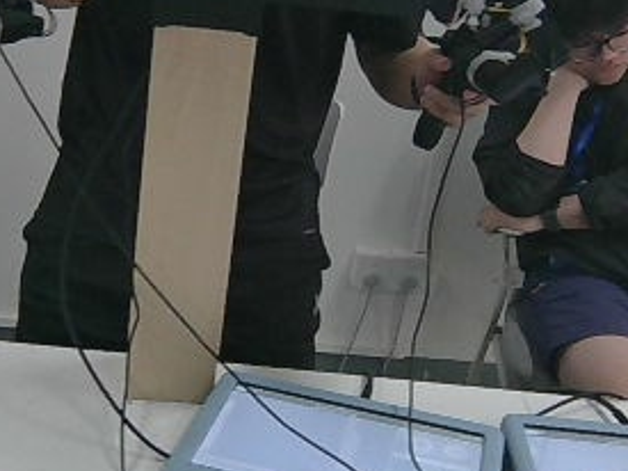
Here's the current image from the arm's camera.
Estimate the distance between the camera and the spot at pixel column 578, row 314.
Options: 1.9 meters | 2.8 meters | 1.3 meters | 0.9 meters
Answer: 1.9 meters
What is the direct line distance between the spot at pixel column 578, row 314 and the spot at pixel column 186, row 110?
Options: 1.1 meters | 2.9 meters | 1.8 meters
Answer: 1.1 meters
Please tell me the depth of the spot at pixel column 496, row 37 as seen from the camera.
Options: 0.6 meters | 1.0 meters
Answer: 1.0 meters
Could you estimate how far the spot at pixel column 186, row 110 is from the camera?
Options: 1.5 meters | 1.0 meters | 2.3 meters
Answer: 1.0 meters
